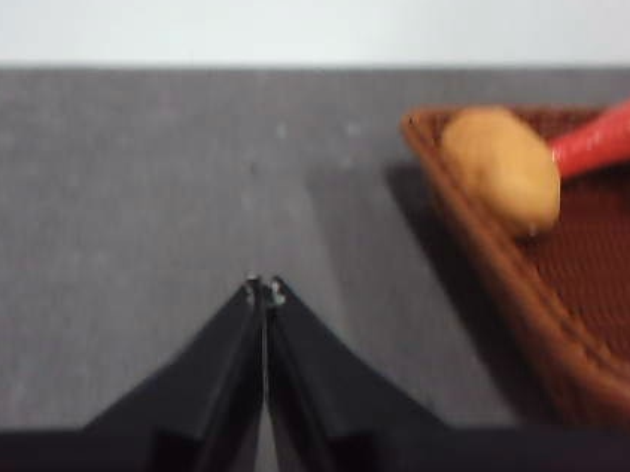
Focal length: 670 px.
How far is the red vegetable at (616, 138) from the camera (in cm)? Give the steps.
True size ~ 3.6 cm
Endpoints: (607, 110), (624, 162)
Apparent size = sqrt((624 - 607)**2 + (162 - 110)**2) = 55 px
Distance from the camera = focal length * true size / apparent size = 670 * 3.6 / 55 = 43.9 cm
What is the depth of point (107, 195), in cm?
47.7
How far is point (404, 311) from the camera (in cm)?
36.8
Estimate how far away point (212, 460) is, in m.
0.081
